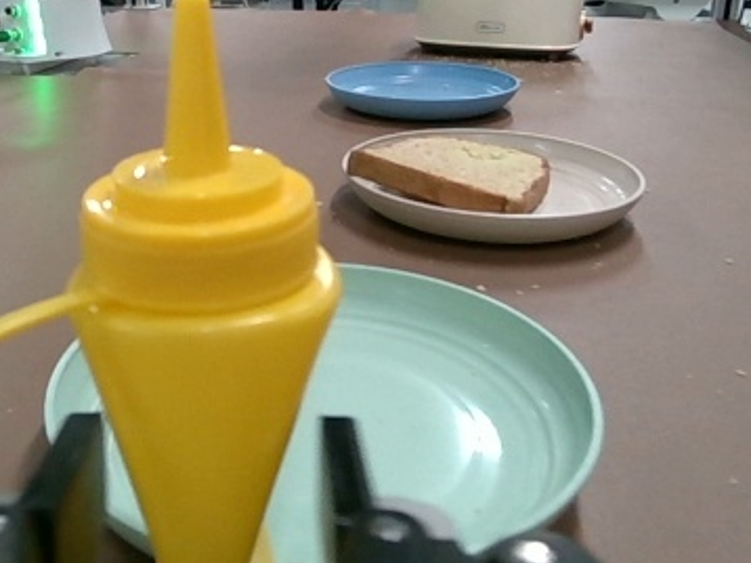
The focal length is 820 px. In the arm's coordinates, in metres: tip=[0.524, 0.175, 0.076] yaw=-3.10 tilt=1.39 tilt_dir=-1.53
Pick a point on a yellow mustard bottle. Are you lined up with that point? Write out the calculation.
Yellow mustard bottle: pixel (206, 274)
Spot straight below the gripper: below the picture
Offset right in the picture ≈ 0.002 m
Offset up in the picture ≈ -0.038 m, ignoring height (the point only appears above the landing spot because of the viewpoint)
Picture right, in the arm's axes = (cos(yaw), sin(yaw)) = (cos(-3.10), sin(-3.10)) = (-0.999, -0.042)
Picture up, in the arm's axes = (-sin(yaw), cos(yaw)) = (0.042, -0.999)
Move = offset right × picture right + offset up × picture up = 0.002 × (-0.999, -0.042) + (-0.038) × (0.042, -0.999) = (-0.004, 0.038) m
Target = tip + move = (0.524, 0.175) + (-0.004, 0.038) = (0.520, 0.213) m
Distance to move = √((-0.004)² + 0.038²) = 0.038 m
Lined up (within 0.02 m)? 0.038 ≥ 0.02, so no
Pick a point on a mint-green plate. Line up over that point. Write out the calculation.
Mint-green plate: pixel (481, 423)
Spot straight below the gripper: below the picture
Offset right in the picture ≈ 0.091 m
Offset up in the picture ≈ 0.125 m
Picture right, in the arm's axes = (cos(yaw), sin(yaw)) = (cos(-3.10), sin(-3.10)) = (-0.999, -0.042)
Picture up, in the arm's axes = (-sin(yaw), cos(yaw)) = (0.042, -0.999)
Move = offset right × picture right + offset up × picture up = 0.091 × (-0.999, -0.042) + 0.125 × (0.042, -0.999) = (-0.086, -0.129) m
Target = tip + move = (0.524, 0.175) + (-0.086, -0.129) = (0.438, 0.046) m
Distance to move = √((-0.086)² + (-0.129)²) = 0.155 m
Lined up before the move (within 0.02 m)? 0.155 ≥ 0.02, so no
